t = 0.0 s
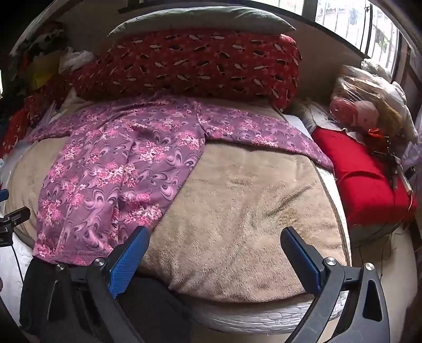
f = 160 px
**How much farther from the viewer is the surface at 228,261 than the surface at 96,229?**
~0.057 metres

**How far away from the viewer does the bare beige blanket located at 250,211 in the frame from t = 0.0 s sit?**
~0.243 metres

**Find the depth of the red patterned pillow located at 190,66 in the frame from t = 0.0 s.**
~0.479 metres

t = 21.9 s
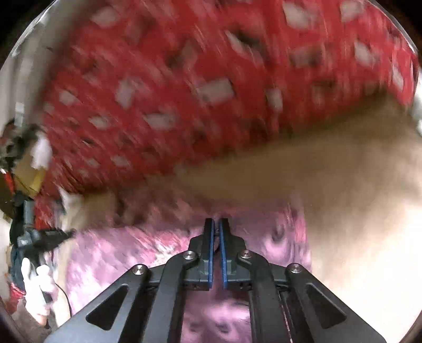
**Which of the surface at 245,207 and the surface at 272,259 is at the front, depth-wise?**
the surface at 272,259

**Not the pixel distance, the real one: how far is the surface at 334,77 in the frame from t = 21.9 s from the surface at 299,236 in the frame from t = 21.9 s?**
~0.180 metres

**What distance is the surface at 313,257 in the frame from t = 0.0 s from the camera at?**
~0.069 metres

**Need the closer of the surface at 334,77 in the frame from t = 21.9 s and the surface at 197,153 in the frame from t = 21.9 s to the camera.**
the surface at 334,77 in the frame from t = 21.9 s

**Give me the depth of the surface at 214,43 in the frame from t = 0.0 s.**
~0.422 metres

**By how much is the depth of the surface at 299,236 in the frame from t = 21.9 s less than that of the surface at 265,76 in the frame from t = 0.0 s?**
0.385 metres

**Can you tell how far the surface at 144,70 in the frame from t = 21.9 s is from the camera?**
~0.141 metres

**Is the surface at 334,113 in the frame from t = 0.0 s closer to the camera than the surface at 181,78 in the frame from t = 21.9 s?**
nope

